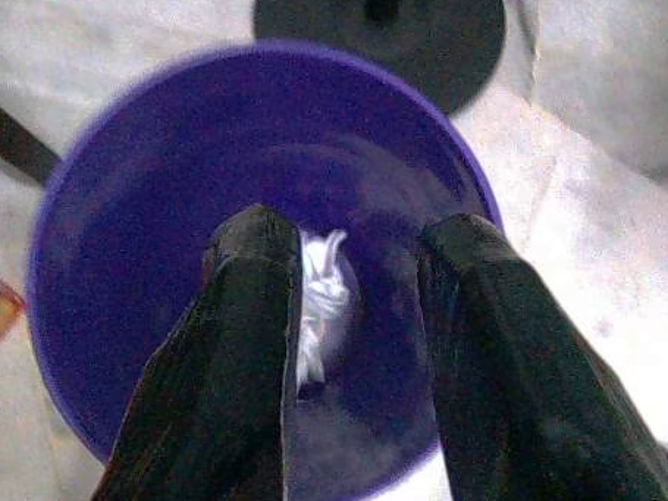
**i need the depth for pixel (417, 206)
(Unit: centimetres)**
I'd say 43.2 centimetres.

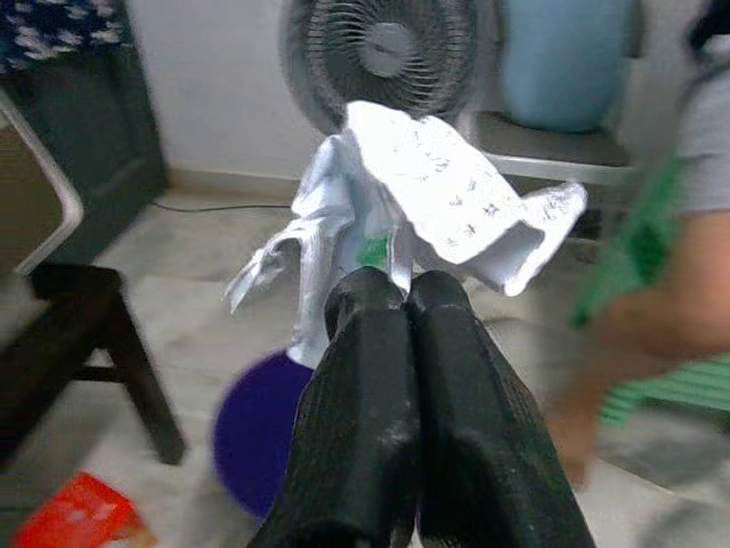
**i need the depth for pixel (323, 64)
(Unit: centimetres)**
I'd say 57.5 centimetres.

